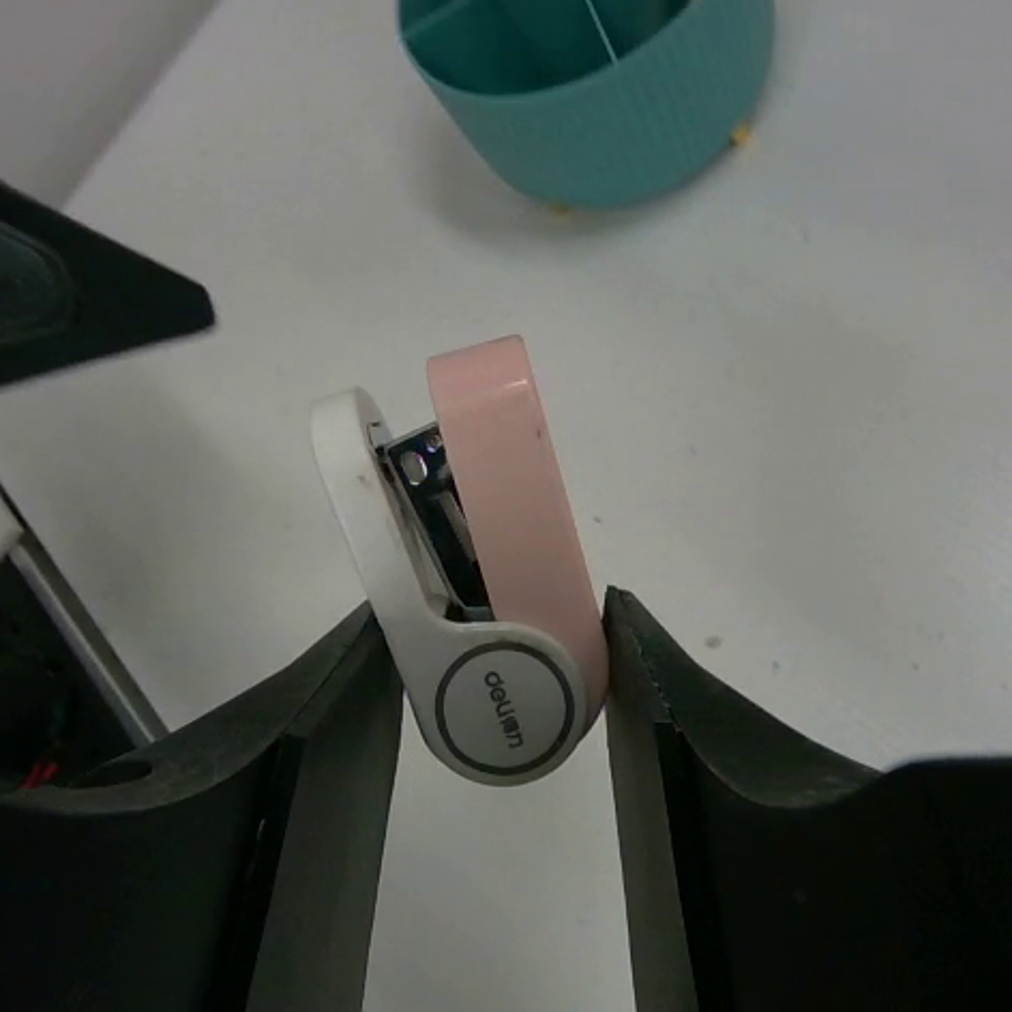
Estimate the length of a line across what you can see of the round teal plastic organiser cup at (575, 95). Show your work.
Real size ≈ 13.2 cm
Edges: (436, 95), (757, 95)
Size in the image = 757 − 436 = 321 px
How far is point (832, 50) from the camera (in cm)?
37.3
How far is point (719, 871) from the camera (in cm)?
5.0
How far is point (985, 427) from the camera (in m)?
0.31
